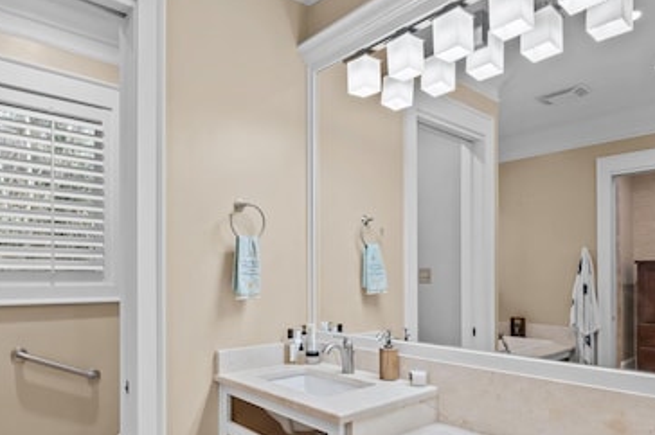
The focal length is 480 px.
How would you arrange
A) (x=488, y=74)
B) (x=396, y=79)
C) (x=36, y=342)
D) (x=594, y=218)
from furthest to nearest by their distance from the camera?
(x=36, y=342) > (x=396, y=79) > (x=488, y=74) > (x=594, y=218)

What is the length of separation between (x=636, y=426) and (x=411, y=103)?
1.38m

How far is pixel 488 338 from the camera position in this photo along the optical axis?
5.45ft

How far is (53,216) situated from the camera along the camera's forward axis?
2715mm

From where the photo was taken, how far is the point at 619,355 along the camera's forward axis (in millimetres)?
1352

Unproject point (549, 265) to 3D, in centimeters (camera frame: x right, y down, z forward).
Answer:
(70, 16, 156)

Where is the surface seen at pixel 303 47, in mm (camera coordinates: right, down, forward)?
(-125, -793, 2404)

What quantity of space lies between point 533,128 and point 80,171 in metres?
2.47

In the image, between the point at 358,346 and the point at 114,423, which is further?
the point at 114,423

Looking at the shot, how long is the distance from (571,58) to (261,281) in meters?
1.41

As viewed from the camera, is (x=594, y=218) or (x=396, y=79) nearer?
(x=594, y=218)

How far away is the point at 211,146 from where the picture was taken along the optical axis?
203 cm

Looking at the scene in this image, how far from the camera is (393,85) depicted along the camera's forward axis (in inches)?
84.0

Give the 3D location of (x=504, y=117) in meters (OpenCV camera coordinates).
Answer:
(0.60, -0.33, 1.73)

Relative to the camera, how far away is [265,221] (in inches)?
85.4

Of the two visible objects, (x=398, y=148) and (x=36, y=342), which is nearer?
(x=398, y=148)

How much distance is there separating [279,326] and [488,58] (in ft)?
4.49

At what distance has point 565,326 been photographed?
149cm

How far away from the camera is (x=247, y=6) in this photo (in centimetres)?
225

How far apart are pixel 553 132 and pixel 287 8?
142 cm

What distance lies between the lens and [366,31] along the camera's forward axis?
2.17 m

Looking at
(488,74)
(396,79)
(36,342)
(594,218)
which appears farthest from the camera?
(36,342)

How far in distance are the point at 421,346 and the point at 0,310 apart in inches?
87.3
